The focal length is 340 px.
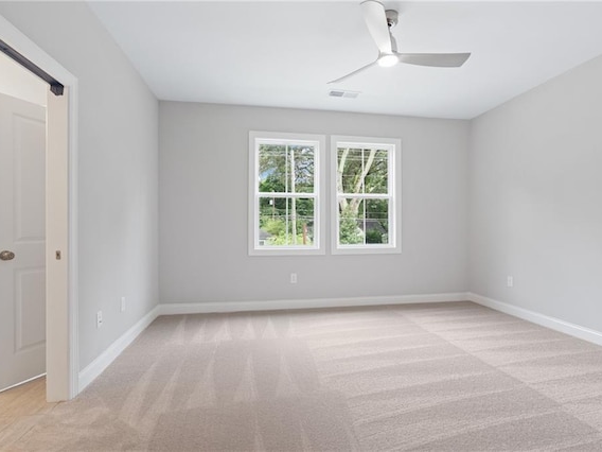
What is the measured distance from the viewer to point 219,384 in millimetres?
2369

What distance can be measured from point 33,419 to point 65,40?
7.37ft

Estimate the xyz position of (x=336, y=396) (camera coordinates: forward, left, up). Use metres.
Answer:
(2.20, -0.23, -1.09)

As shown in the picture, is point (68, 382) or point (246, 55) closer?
point (68, 382)

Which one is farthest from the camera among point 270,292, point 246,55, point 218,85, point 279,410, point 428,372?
point 270,292

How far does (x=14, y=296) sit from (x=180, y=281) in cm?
188

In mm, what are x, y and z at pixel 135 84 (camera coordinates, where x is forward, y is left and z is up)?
(3368, 1604, 1372)

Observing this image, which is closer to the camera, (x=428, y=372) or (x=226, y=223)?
(x=428, y=372)

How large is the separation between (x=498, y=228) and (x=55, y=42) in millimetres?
4661

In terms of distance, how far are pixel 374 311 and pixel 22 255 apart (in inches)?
138

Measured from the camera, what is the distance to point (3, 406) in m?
2.15

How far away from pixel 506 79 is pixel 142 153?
385 cm

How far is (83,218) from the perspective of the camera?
7.69 ft

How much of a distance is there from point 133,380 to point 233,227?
2.19m

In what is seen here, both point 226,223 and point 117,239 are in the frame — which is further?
point 226,223

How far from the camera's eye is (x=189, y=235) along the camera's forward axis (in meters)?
4.25

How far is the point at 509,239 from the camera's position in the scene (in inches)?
162

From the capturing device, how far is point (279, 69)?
334 cm

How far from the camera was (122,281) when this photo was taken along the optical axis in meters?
3.03

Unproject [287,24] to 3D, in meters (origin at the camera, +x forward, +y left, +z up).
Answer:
(2.61, 0.10, 1.53)

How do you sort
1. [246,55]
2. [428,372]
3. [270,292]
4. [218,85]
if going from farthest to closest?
[270,292] → [218,85] → [246,55] → [428,372]

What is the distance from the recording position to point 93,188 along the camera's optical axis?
250 cm

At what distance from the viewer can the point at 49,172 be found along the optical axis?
2.15m
